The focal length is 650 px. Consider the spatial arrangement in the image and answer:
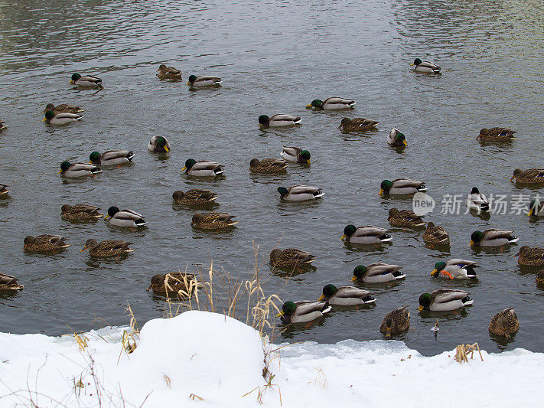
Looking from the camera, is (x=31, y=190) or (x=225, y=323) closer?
(x=225, y=323)

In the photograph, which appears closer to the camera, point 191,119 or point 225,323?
point 225,323

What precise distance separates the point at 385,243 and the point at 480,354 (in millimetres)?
6251

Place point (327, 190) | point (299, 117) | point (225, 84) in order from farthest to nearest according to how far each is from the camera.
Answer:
point (225, 84) > point (299, 117) > point (327, 190)

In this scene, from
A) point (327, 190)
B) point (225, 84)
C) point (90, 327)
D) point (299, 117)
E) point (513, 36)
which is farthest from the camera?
point (513, 36)

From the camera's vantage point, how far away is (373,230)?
15126mm

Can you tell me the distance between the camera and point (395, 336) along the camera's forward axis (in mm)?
11705

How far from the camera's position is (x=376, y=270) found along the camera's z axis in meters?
13.5

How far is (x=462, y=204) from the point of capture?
1677 centimetres

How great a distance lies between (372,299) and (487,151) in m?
8.98

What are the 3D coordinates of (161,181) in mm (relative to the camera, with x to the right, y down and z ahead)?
(-3224, -645, 19037)

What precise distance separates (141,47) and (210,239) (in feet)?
70.2

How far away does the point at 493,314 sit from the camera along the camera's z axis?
1224 centimetres

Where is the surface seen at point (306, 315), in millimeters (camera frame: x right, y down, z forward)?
(648, 2102, 12309)

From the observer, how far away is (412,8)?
40726 millimetres

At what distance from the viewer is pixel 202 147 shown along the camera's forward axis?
21.1m

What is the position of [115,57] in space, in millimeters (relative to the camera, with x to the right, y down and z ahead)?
(-7783, -7252, 32519)

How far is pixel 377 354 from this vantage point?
10958mm

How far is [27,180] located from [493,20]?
28224mm

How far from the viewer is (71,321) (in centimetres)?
1230

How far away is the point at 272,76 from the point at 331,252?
1507 cm

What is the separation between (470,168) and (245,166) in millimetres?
6567

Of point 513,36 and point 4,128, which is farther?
point 513,36
